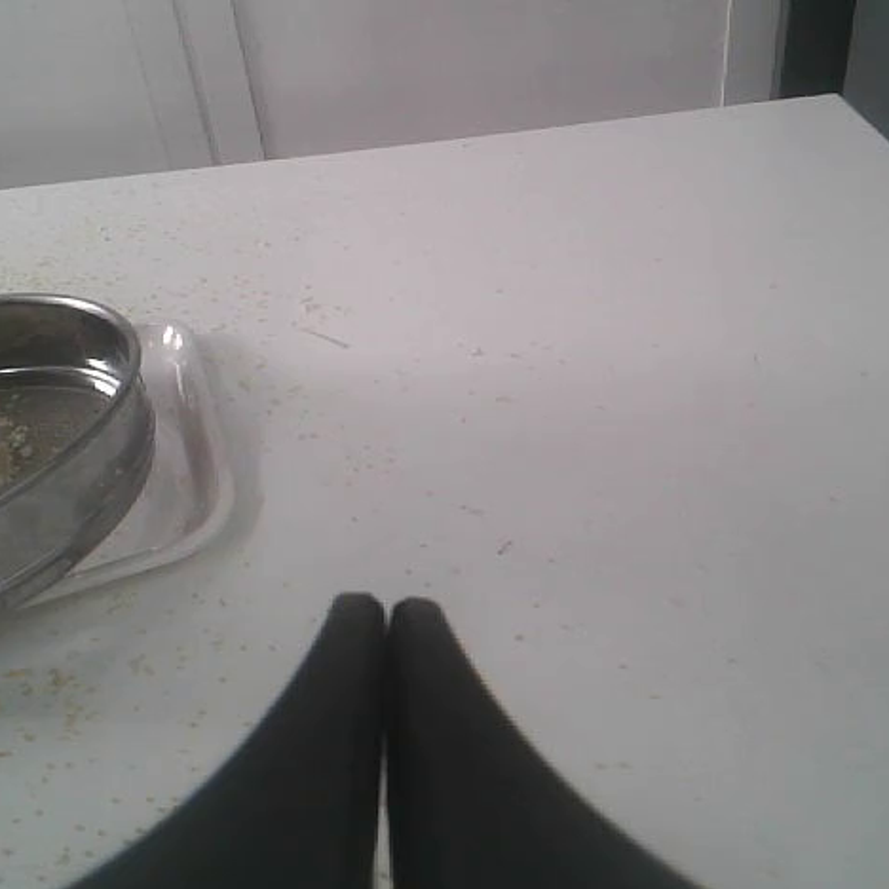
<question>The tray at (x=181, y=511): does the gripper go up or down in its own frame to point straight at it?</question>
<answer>In the end effector's frame, pointing straight at the tray at (x=181, y=511) requires the gripper to move down.</answer>
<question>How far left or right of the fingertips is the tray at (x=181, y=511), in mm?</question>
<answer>Roughly 82 millimeters to the left for the tray at (x=181, y=511).</answer>
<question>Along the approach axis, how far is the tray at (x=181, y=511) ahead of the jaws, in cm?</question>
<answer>I'd say 25 centimeters.</answer>
